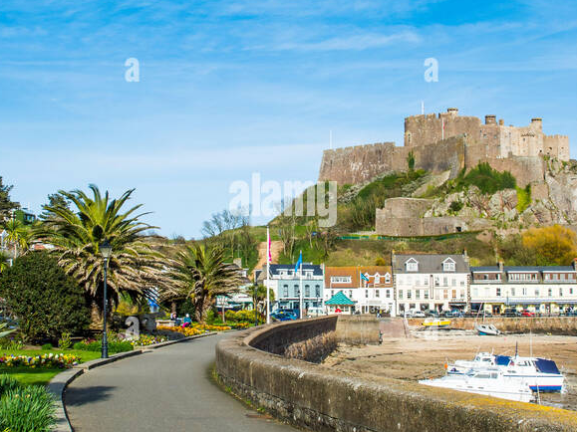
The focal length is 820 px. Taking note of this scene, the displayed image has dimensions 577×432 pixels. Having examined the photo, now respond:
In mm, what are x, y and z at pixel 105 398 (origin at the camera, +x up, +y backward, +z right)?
(-3652, -16110, -3654)

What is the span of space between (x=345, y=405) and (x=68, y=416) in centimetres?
546

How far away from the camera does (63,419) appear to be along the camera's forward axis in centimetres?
1263

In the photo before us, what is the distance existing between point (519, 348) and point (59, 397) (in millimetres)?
65225

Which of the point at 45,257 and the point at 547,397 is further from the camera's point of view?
the point at 547,397

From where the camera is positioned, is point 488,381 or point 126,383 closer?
point 126,383

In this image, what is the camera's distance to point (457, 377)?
36.0 meters

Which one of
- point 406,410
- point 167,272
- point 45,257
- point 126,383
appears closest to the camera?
point 406,410

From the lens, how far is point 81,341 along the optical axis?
3246 cm

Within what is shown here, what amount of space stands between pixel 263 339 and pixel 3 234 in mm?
55014

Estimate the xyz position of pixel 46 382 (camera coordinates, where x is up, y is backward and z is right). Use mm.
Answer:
(-3668, -17725, -5308)

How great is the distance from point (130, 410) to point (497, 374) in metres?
26.4

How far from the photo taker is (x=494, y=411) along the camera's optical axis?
7.42 m

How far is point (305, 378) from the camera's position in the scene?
39.2ft

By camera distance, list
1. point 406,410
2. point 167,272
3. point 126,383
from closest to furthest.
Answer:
point 406,410 < point 126,383 < point 167,272

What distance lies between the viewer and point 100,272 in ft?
111

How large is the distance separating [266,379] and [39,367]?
1038cm

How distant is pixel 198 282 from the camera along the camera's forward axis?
5028 cm

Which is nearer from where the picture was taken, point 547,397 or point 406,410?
point 406,410

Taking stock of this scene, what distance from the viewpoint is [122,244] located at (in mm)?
34993

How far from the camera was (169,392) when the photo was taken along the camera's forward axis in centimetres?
1701

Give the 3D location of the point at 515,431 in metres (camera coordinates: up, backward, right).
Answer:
(-1.87, -7.02, 1.97)

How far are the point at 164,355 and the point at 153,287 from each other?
7.80 m
